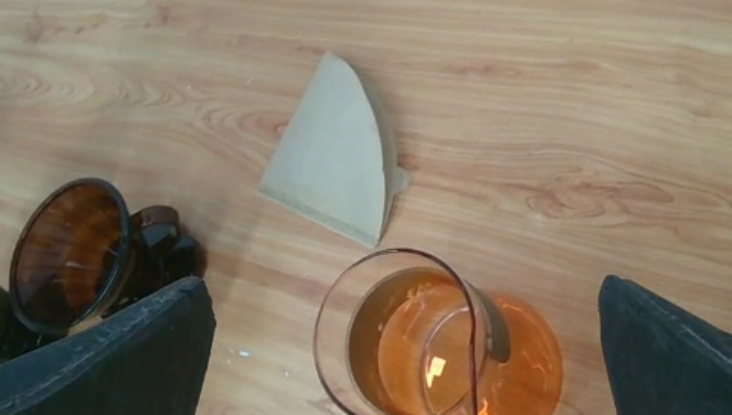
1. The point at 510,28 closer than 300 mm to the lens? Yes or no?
no
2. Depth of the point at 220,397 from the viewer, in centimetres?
About 44.7 cm.
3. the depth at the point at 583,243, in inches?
Depth: 14.5 in.
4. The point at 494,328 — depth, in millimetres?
It's 269 mm away.
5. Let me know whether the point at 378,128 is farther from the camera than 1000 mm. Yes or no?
no
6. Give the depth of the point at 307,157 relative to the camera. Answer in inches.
Maybe 18.5 in.
